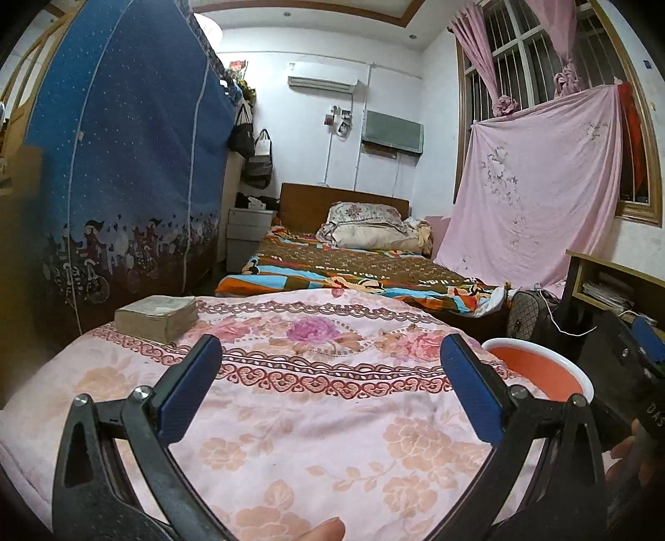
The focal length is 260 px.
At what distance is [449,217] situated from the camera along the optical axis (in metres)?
2.001

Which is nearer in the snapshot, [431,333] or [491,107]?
[431,333]

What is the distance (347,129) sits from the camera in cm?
255.7

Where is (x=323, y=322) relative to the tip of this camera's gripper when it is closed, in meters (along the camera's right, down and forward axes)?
(-0.005, 0.047, 0.237)

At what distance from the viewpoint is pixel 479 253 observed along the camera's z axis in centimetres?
154.1

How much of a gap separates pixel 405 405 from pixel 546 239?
1.362 meters

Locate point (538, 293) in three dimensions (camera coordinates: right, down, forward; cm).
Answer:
(86.8, 11.4, 78.4)

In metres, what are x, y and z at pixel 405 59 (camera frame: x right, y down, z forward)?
(1.004, -2.667, 2.397)

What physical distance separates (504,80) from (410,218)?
1687 millimetres

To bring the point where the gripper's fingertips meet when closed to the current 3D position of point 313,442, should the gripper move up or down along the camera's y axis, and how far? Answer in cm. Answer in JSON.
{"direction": "down", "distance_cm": 9.9}

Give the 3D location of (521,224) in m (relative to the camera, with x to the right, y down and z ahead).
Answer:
(1.143, -0.240, 1.177)

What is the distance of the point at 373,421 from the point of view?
0.182 m

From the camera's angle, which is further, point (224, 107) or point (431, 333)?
point (224, 107)

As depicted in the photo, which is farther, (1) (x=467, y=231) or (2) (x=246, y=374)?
(1) (x=467, y=231)

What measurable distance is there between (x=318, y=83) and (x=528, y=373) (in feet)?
9.886

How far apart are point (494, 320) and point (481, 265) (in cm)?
78.1

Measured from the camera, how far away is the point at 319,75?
2.243m

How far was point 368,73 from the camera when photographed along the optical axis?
2412 mm

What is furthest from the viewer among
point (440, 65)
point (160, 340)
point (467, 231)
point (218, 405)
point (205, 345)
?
point (440, 65)

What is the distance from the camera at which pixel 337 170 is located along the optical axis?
104.33 inches

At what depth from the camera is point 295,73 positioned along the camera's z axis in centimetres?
220.7

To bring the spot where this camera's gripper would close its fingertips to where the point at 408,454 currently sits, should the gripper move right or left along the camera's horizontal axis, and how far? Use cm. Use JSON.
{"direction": "right", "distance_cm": 6.0}

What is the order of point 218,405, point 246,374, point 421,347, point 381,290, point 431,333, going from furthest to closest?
point 381,290, point 431,333, point 421,347, point 246,374, point 218,405

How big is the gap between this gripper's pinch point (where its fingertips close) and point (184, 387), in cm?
7.7

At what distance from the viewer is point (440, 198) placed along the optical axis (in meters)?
2.182

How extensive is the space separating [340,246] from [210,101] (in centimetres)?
147.3

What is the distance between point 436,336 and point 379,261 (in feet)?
4.441
